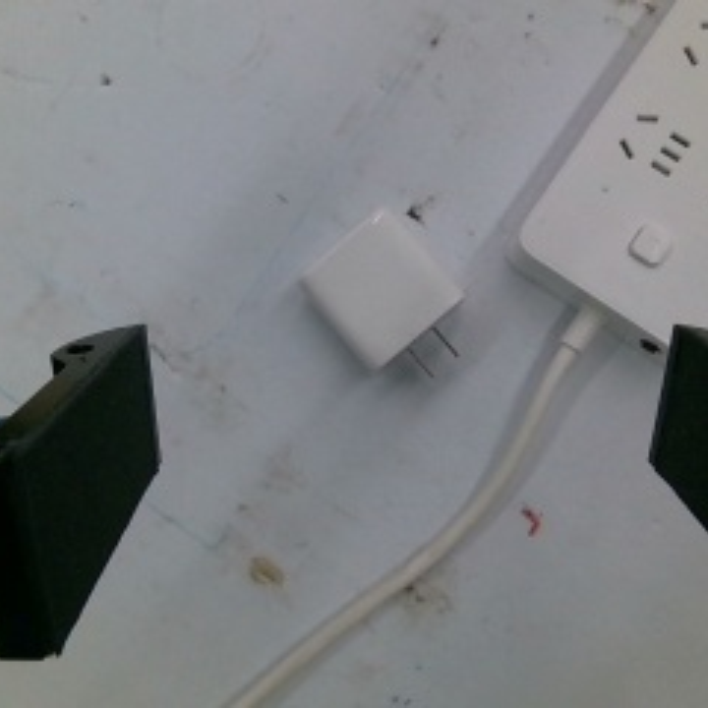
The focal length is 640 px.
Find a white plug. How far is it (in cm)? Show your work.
Pixel: (382, 287)
Opposite edges: (342, 243), (420, 336)
Apparent size = sqrt((420 - 342)^2 + (336 - 243)^2) = 121 px
Real size ≈ 4.7 cm
Distance from the camera = focal length * real size / apparent size = 640 * 4.7 / 121 = 24.9 cm
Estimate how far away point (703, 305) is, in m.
0.229
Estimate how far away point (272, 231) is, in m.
0.279
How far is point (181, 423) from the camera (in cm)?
27.6
